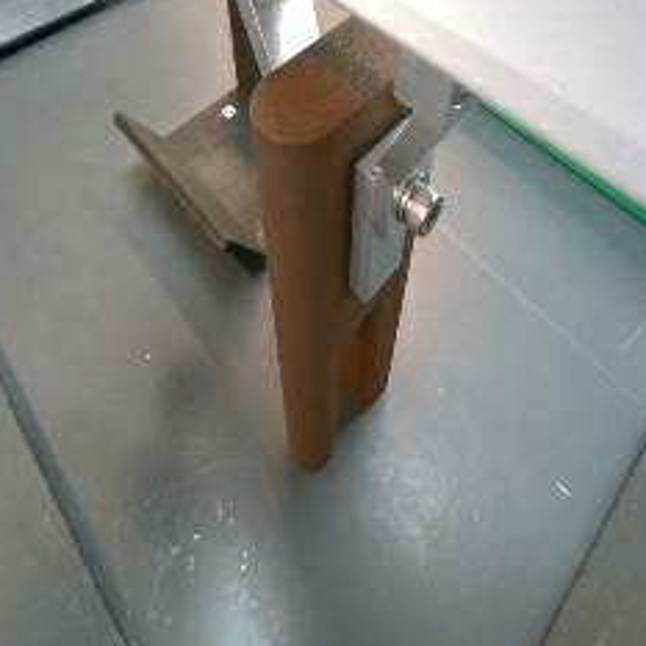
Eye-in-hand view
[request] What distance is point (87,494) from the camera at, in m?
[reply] 0.213
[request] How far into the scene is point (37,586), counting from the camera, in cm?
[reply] 17.2
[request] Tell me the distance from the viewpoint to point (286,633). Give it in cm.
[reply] 18.9
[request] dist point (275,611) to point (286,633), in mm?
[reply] 8
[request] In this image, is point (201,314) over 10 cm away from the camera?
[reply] Yes.
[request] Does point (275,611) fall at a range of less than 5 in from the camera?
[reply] No.
